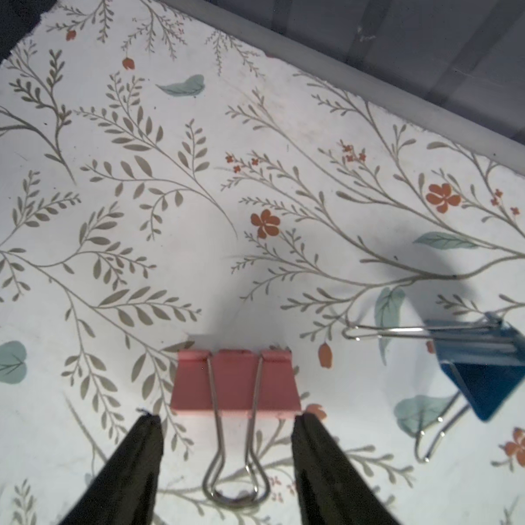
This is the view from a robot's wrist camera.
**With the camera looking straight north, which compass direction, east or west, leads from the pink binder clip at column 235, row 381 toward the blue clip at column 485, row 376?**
East

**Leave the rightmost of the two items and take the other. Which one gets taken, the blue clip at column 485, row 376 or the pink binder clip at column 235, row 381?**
The pink binder clip

